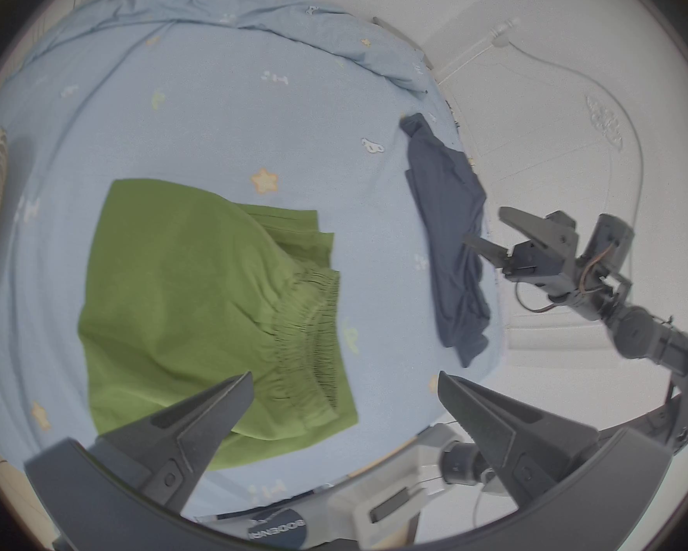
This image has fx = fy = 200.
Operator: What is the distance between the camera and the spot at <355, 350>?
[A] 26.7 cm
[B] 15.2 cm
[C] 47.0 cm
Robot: A
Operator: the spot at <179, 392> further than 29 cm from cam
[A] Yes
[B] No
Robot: B
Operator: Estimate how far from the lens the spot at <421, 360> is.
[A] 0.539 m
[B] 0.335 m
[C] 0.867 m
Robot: B
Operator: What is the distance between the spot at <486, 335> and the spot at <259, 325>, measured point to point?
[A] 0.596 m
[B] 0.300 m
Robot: A
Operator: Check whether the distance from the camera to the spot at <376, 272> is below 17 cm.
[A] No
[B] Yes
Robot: A
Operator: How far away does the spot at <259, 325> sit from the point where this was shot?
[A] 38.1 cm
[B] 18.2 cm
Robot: B
